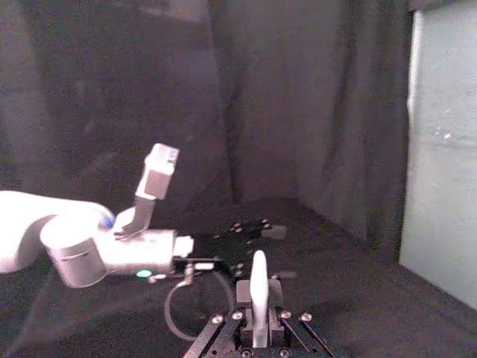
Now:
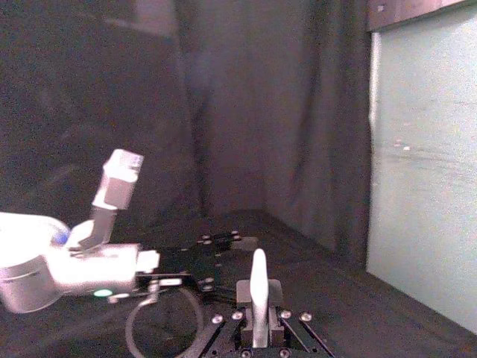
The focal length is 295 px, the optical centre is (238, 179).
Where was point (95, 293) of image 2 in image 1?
[137, 273]
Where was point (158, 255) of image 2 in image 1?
[192, 241]
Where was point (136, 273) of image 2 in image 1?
[173, 257]
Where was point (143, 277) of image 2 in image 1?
[179, 260]
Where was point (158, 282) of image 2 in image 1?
[193, 266]
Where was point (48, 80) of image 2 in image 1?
[91, 74]
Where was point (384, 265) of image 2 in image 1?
[419, 257]
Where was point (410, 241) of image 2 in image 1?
[447, 233]
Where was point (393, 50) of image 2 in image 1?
[436, 31]
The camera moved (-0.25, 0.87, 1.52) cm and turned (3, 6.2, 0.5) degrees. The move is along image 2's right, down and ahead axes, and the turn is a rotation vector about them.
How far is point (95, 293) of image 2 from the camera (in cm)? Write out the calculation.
In image 1: (137, 273)
Lens distortion: small
With the camera's turn undone = (137, 273) rotated by (-3, -6.2, -0.5) degrees = (98, 296)
Shift in x = 98 − 95 = 3 px, too small to triangulate
Estimated depth ≈ 32.9 cm
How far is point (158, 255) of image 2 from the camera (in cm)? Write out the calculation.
In image 1: (192, 241)
Lens distortion: small
With the camera's turn undone = (192, 241) rotated by (-3, -6.2, -0.5) degrees = (158, 260)
Shift in y = 260 − 255 = 5 px, too small to triangulate
Estimated depth ≈ 35.7 cm
